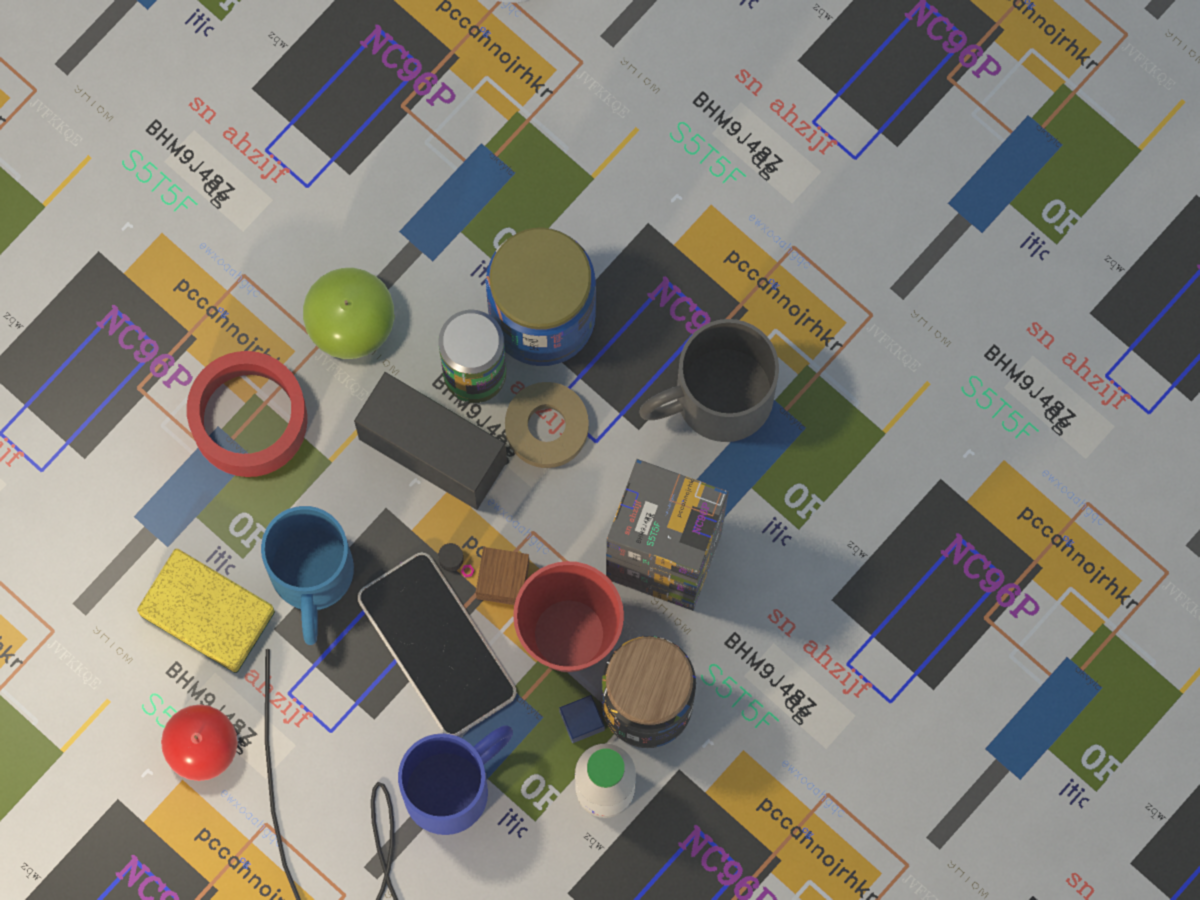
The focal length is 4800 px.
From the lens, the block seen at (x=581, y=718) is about 393 cm away.
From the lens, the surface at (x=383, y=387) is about 393 cm away.
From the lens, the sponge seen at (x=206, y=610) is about 395 cm away.
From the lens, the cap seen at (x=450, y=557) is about 397 cm away.
